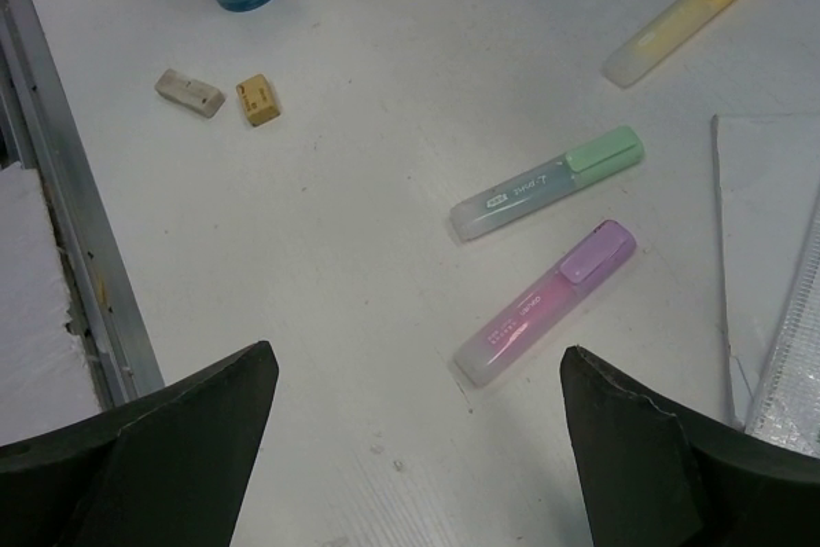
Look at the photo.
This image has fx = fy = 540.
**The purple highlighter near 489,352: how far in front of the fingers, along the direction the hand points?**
82 millimetres

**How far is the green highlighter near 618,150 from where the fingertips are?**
217 millimetres

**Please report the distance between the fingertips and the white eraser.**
362 millimetres

